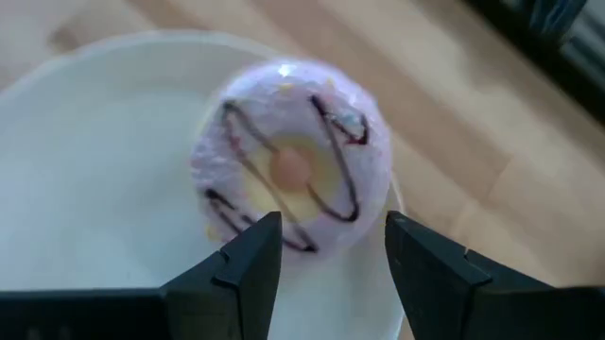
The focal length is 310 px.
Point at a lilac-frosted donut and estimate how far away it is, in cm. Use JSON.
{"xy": [290, 107], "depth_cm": 12.2}
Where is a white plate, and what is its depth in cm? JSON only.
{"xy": [101, 220], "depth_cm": 13.9}
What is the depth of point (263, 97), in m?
0.123
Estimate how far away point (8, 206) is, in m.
0.129
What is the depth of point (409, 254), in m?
0.083
